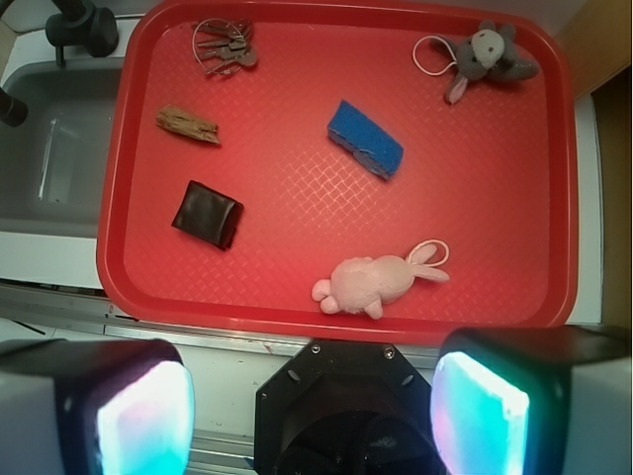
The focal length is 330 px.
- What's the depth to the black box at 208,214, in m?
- 0.27 metres
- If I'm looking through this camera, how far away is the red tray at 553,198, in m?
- 0.28 metres
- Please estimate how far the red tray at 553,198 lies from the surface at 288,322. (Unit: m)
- 0.26 metres
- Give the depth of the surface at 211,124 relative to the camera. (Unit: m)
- 0.29 metres
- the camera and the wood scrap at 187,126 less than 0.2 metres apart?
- no
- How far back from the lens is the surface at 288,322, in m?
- 0.27 metres
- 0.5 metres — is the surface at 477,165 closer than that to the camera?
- yes
